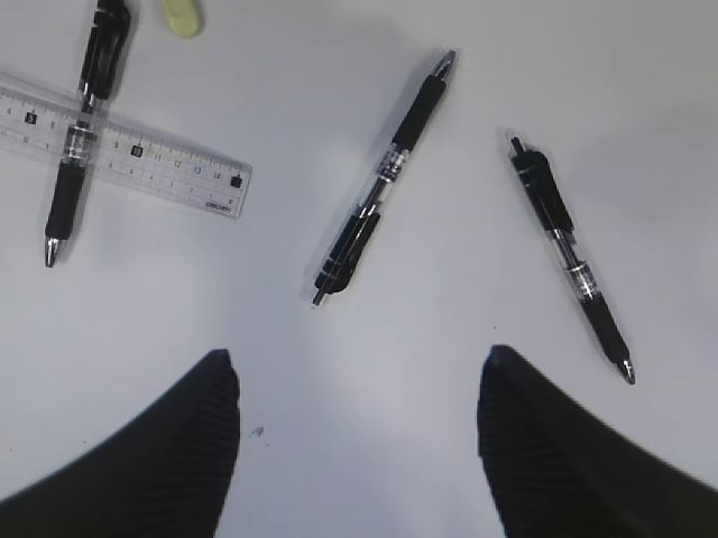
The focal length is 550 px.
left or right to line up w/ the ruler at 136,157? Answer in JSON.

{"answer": "left"}

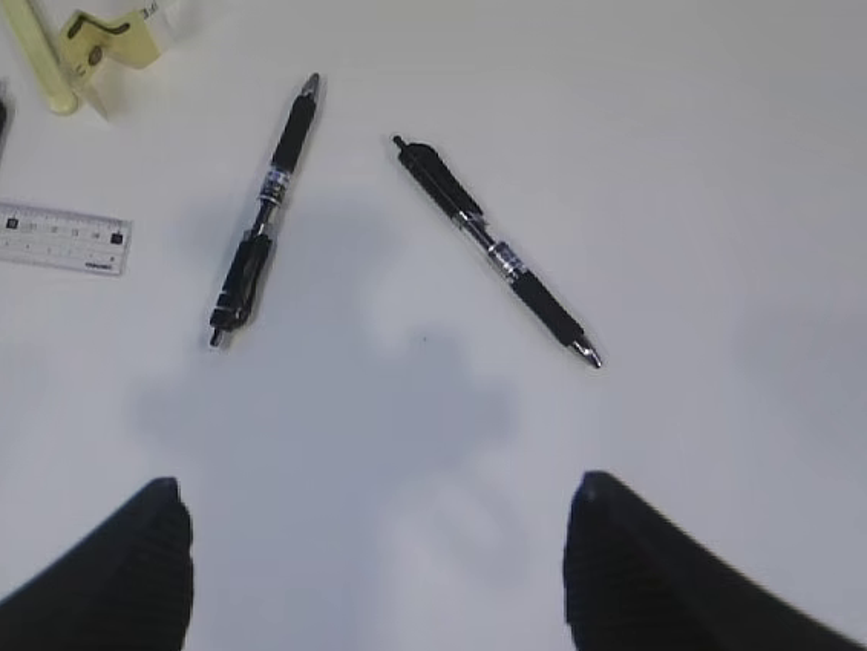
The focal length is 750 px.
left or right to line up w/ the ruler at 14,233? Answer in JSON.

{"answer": "left"}

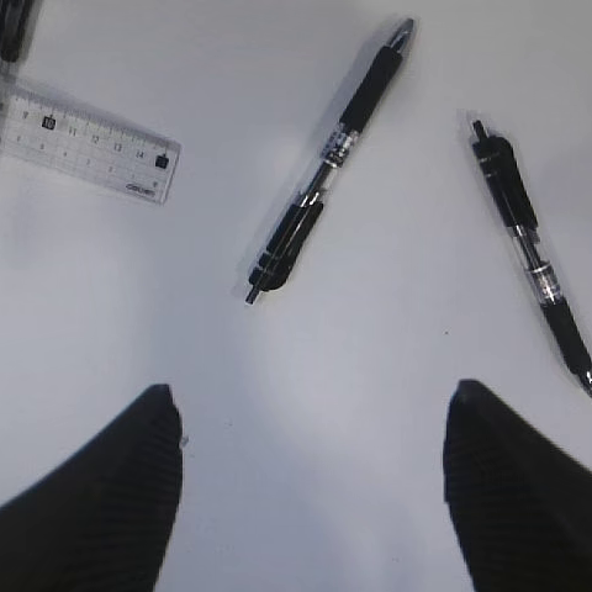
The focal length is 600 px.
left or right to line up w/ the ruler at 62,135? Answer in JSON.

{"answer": "left"}

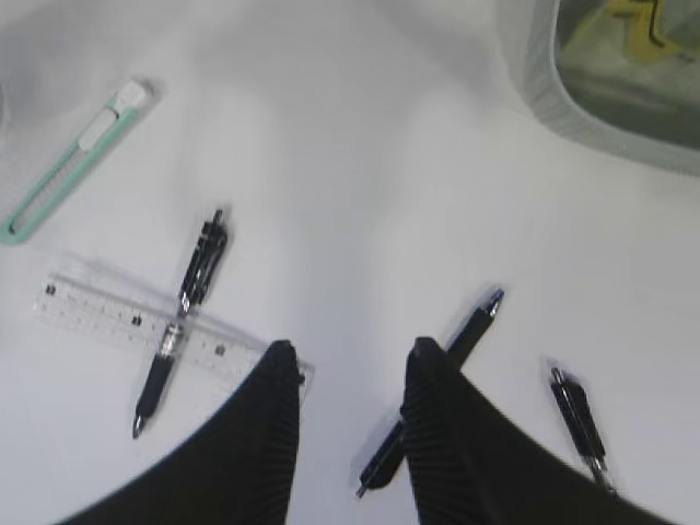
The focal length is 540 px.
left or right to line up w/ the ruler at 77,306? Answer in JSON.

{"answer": "left"}

